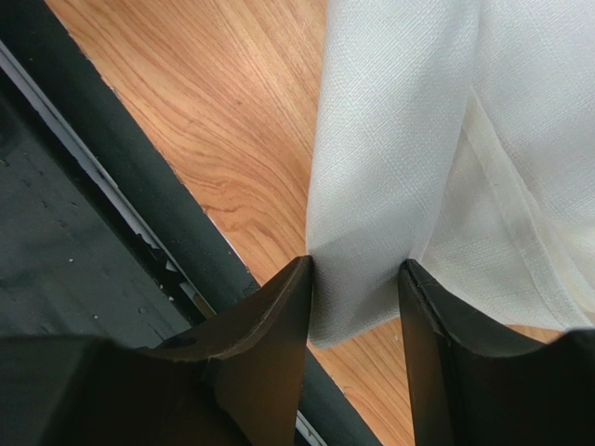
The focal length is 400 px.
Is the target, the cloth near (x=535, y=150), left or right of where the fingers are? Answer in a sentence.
To reach the cloth, the hand has to go right.
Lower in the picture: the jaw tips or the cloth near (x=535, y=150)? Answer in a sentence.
The jaw tips are lower in the picture.
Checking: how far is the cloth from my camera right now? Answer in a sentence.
By my estimate, the cloth is 14.8 cm from the camera.
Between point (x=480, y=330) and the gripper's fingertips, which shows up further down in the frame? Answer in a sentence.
Point (x=480, y=330) is further down in the frame.
